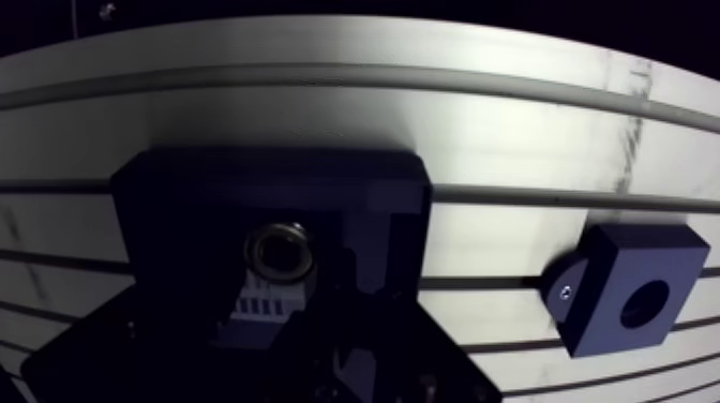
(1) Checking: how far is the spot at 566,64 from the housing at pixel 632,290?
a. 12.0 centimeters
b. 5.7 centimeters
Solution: a
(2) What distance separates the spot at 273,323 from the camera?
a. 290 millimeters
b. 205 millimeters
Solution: b
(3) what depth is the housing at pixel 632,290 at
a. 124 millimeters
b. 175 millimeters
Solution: b
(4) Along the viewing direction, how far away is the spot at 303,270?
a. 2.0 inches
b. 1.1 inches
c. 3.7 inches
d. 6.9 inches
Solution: d
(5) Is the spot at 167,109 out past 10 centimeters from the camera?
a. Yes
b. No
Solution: a
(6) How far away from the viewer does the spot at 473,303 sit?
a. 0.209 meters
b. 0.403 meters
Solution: a
